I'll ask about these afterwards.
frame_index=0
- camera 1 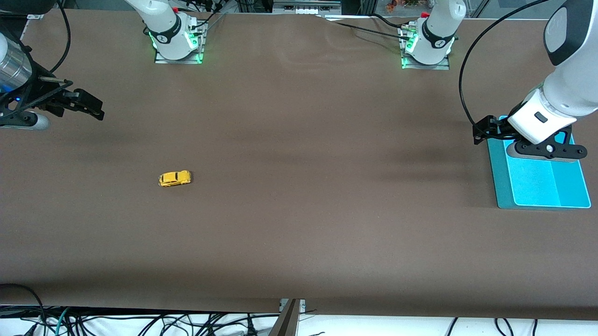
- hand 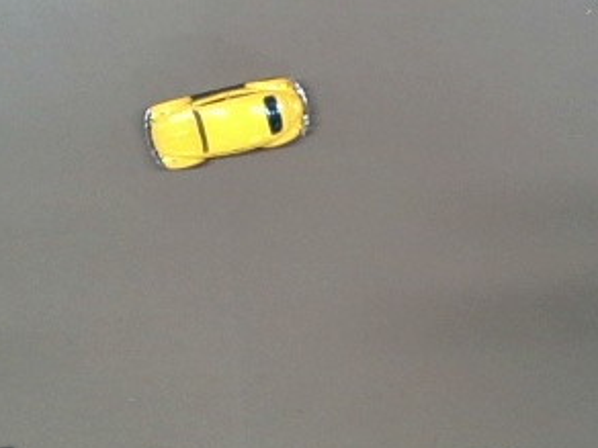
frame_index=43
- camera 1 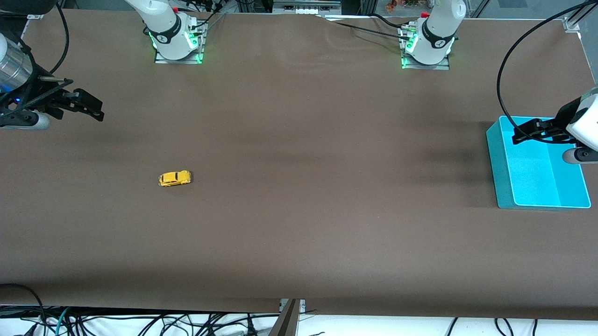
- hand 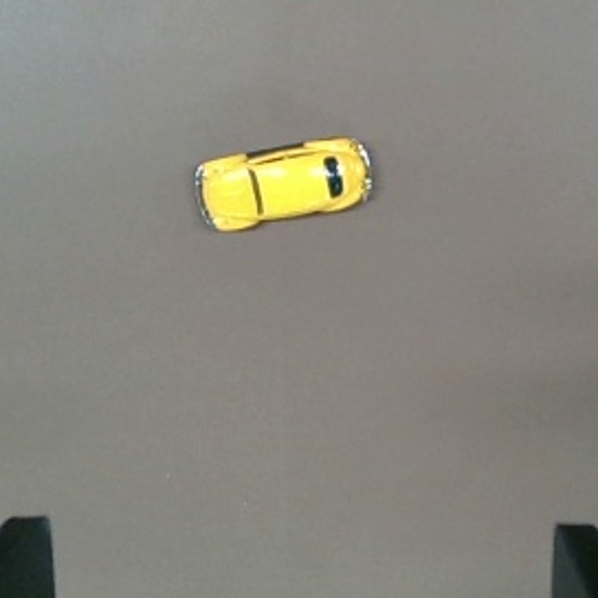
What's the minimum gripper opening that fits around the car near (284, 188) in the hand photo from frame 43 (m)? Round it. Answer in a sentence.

The real width of the car near (284, 188) in the hand photo from frame 43 is roughly 0.04 m.

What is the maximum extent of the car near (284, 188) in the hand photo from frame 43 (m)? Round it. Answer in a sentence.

Measured end to end, the car near (284, 188) in the hand photo from frame 43 is approximately 0.11 m.

